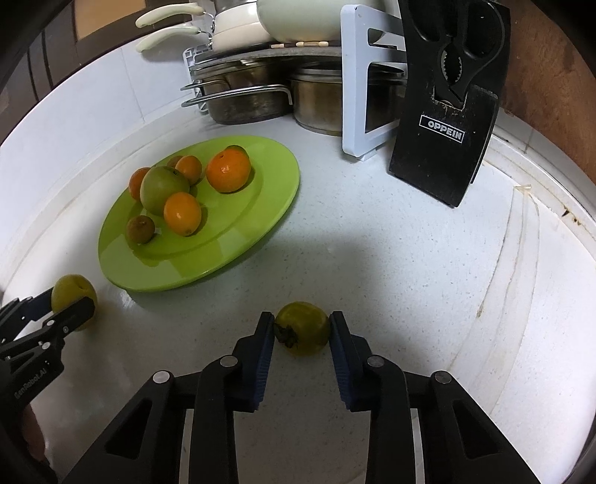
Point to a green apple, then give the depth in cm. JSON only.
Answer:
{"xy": [162, 185], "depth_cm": 16.6}

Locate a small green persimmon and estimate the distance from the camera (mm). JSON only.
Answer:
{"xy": [303, 328], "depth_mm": 102}

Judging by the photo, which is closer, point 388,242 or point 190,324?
point 190,324

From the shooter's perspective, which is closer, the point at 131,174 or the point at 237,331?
the point at 237,331

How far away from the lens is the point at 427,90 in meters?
0.133

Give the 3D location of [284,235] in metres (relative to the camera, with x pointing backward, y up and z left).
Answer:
(-0.176, 0.016, 0.013)

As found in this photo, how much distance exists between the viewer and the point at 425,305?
0.431 feet

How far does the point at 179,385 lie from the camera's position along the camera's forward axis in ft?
0.206

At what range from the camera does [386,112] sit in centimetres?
23.8

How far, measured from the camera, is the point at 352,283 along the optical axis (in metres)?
0.147

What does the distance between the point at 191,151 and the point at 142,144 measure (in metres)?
0.239

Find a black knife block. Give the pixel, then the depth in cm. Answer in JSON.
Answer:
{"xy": [446, 123], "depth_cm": 13.9}

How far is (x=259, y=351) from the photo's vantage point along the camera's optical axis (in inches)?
3.16

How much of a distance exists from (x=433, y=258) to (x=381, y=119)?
0.607 ft

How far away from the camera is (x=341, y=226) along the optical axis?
0.581ft

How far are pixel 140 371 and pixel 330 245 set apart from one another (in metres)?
0.167

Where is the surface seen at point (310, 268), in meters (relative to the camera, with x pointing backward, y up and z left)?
(-0.156, -0.009, -0.007)

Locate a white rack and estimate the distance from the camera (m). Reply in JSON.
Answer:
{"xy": [357, 93], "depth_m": 0.159}

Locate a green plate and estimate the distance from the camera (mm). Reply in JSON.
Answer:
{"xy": [261, 208], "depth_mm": 175}

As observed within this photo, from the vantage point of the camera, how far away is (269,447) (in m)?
0.090

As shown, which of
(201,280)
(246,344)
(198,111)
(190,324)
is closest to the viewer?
(246,344)

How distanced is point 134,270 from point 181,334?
6.9 cm
